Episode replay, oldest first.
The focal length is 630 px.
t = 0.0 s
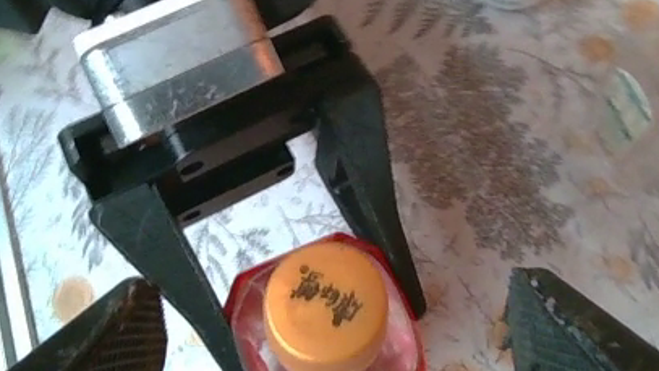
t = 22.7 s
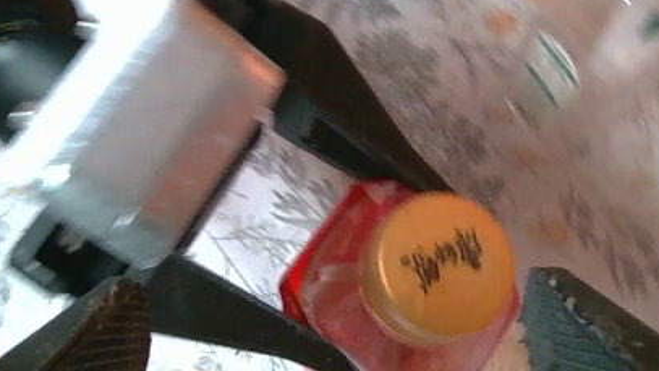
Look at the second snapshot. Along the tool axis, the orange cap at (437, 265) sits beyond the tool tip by 2.7 centimetres.
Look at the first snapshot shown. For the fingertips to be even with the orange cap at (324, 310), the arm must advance 3.6 centimetres.
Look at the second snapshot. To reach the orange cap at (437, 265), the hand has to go right.
